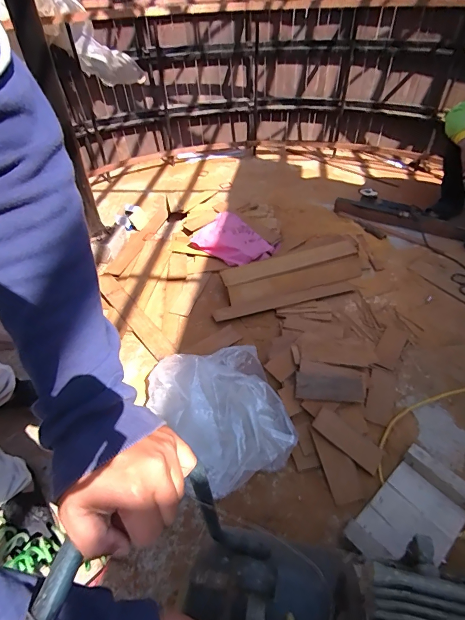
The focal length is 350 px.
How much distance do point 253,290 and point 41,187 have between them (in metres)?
1.17

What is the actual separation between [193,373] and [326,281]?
29.55 inches

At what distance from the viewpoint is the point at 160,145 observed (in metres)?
2.53

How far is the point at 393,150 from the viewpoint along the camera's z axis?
243.5 cm

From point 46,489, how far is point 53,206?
3.027ft

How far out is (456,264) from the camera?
1.61 metres

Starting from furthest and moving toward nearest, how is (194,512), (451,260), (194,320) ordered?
(451,260) > (194,320) > (194,512)

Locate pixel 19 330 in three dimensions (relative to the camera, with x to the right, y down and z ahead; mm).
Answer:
(-166, 16, 272)

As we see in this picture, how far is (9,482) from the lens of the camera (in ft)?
2.63

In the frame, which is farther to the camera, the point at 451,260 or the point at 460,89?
the point at 460,89

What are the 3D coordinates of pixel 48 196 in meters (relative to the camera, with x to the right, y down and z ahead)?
(-0.134, -0.083, 0.256)

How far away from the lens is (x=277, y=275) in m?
1.44

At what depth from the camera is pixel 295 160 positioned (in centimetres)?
257.3

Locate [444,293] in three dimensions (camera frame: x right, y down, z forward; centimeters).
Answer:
(88.7, -6.9, 146.7)

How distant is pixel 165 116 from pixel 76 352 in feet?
8.75

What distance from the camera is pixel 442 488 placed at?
34.56 inches

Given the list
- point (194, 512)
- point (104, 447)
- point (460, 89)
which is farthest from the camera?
point (460, 89)

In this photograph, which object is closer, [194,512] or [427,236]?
[194,512]

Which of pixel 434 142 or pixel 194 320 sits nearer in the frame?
pixel 194 320

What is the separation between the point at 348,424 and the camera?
971 mm

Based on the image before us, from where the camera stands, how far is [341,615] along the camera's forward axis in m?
0.35

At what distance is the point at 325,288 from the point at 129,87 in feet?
6.74

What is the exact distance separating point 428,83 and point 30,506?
297.9cm
